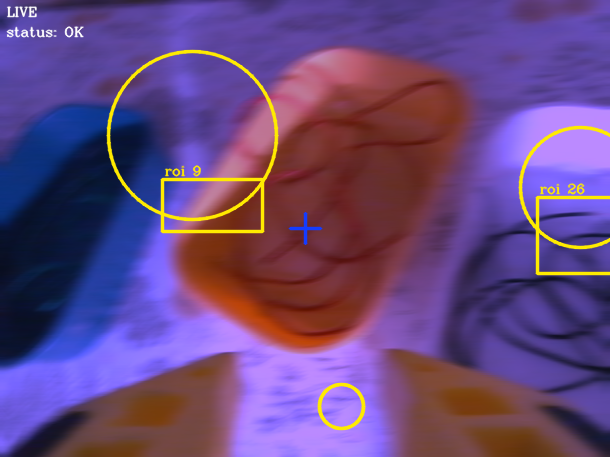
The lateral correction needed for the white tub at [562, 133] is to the right.
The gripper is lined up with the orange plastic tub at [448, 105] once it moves 11cm right and 4cm up.
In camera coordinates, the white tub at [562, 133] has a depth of 26cm.
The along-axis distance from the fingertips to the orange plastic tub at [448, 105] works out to 23cm.
